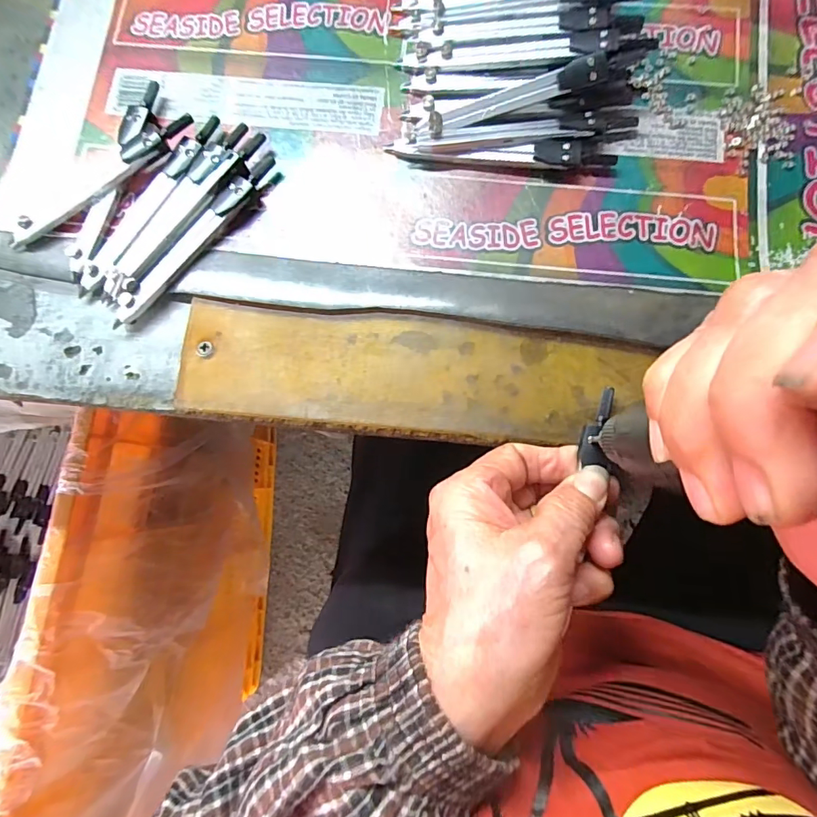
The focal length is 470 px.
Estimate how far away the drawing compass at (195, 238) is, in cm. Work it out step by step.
Edge pixels: (275, 158), (115, 320)
Actual size ~ 11.7 cm
Apparent size = sqrt((275 - 115)**2 + (320 - 158)**2) = 228 px
Distance = focal length * actual size / apparent size = 470 * 11.7 / 228 = 24.1 cm
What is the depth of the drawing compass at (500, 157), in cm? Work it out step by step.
Edge pixels: (389, 154), (614, 155)
Actual size ~ 11.5 cm
Apparent size = sqrt((614 - 389)**2 + (155 - 154)**2) = 225 px
Distance = focal length * actual size / apparent size = 470 * 11.5 / 225 = 24.0 cm
